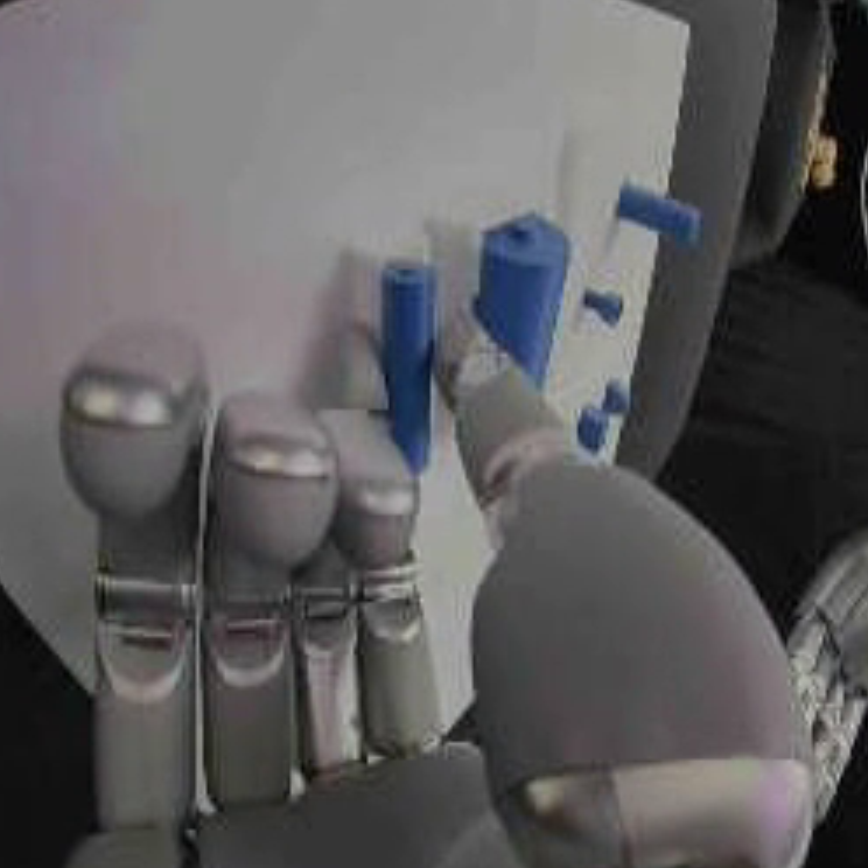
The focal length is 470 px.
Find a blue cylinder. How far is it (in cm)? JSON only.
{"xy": [523, 260], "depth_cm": 13.6}
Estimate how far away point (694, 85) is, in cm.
27.0
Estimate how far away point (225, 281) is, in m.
0.105
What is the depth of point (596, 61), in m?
0.172
